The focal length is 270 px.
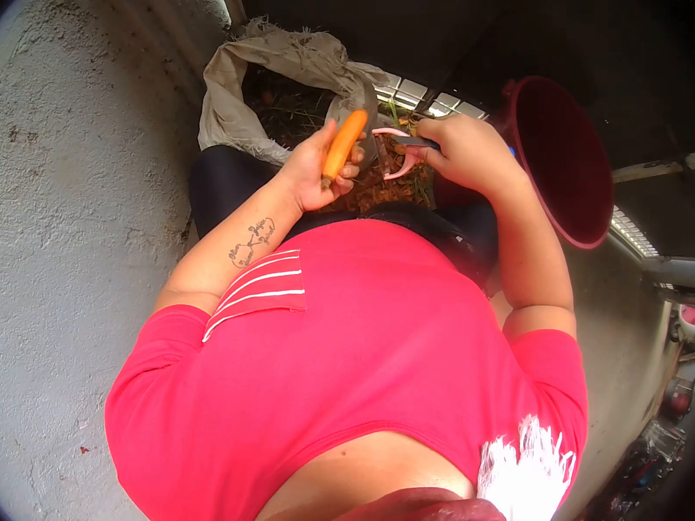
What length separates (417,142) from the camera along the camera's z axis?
0.936ft

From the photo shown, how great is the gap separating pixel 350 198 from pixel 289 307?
684 mm

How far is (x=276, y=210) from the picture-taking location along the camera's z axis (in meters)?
0.324

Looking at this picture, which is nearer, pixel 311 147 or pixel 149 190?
pixel 311 147

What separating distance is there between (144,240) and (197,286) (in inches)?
18.72

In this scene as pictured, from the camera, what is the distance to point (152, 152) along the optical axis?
535 millimetres

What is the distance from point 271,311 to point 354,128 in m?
0.263

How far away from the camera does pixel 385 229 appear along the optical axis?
1.170ft

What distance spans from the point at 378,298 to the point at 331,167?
0.186 m

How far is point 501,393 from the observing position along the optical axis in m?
0.172

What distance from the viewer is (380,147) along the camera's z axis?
1.025ft

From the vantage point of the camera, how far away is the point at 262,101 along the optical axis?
659 millimetres

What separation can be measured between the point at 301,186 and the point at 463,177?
0.192 m

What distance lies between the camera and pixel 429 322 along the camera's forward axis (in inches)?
8.68

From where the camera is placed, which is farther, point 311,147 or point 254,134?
point 254,134

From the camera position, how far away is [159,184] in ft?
2.002

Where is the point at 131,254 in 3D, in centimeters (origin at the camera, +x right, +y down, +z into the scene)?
(-57.2, -1.6, 53.7)

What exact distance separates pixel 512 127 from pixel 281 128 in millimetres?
590

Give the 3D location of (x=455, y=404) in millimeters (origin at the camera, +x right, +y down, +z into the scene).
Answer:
(84, 109, 171)

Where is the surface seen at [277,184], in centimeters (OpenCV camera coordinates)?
(-8.6, -9.5, 31.5)
